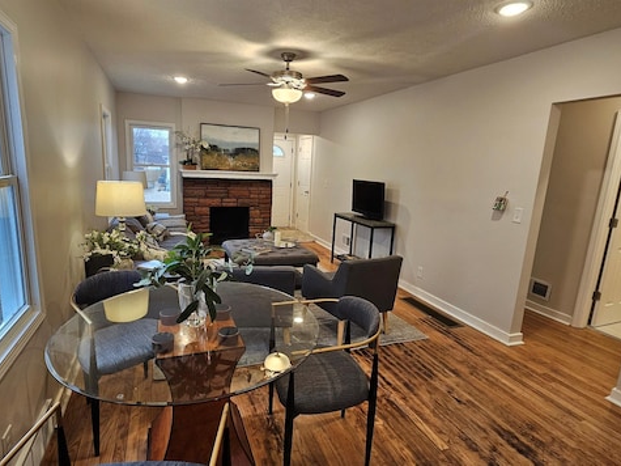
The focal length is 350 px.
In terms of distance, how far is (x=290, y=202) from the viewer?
809cm

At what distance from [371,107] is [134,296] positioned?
4.24 meters

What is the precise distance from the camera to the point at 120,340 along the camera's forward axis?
1703 mm

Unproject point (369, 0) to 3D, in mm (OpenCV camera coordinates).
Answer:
(348, -1410, 2131)

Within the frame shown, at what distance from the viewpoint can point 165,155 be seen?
5858 mm

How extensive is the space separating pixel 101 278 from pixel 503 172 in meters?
3.46

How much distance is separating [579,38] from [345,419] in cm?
321

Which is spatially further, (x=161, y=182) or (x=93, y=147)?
(x=161, y=182)

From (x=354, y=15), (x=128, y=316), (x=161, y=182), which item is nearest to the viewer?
(x=128, y=316)

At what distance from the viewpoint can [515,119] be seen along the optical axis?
3.21 m

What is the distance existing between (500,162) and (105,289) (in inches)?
137

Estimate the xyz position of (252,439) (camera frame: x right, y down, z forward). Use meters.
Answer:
(-0.34, 1.18, 1.96)

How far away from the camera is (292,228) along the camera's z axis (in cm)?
809

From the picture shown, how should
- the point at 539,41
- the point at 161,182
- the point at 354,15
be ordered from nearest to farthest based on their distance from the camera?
the point at 354,15, the point at 539,41, the point at 161,182

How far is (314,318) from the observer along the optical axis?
2169 millimetres

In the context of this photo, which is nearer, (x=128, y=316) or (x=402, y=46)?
(x=128, y=316)

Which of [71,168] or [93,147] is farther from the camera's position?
[93,147]

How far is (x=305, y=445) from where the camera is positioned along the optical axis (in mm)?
1952

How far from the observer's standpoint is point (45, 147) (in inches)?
74.4

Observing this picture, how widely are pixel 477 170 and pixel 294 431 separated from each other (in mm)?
2928

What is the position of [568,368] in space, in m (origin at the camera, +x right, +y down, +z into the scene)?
(2.08, 1.10, 2.96)

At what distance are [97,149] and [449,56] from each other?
11.7 feet

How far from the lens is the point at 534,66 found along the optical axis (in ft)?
9.98
